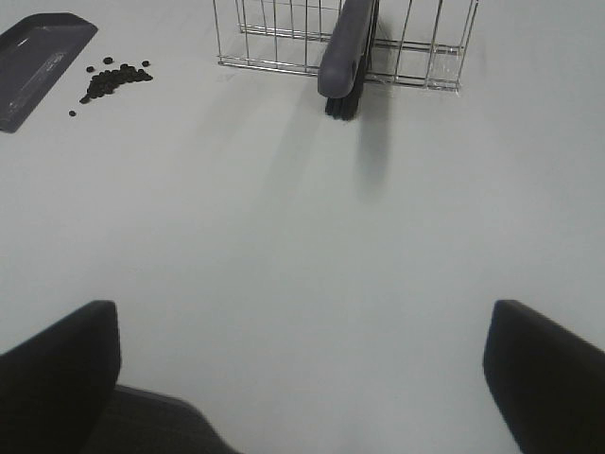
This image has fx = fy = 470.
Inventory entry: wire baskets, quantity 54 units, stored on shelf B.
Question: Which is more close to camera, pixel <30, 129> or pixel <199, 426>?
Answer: pixel <199, 426>

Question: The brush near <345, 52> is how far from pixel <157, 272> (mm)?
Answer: 240 mm

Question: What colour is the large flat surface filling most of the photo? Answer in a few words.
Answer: White or pale grey

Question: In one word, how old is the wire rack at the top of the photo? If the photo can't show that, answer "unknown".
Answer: Unknown

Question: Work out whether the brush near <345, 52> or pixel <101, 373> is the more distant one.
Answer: the brush near <345, 52>

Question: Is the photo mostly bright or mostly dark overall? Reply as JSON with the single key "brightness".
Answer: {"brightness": "bright"}

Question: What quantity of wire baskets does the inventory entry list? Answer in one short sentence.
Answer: The entry lists 54 units of wire baskets.

